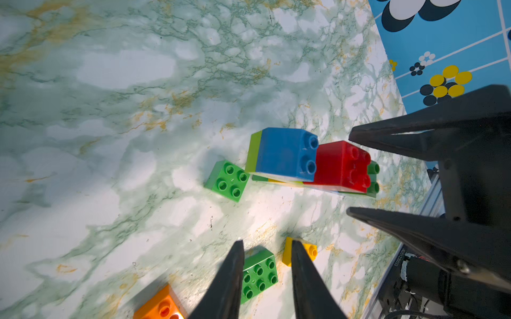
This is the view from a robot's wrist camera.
Q: Using a depth slice that isolates whichever of the blue brick at pixel (288, 146) and the green brick at pixel (227, 180) is nearer, would the slice contain the green brick at pixel (227, 180)?
[1] yes
[2] no
A: 2
Q: If this scene were split into depth-ordered layers for compositing, would the layer for the blue brick at pixel (288, 146) sit below the layer for the green brick at pixel (227, 180)?
[1] yes
[2] no
A: 2
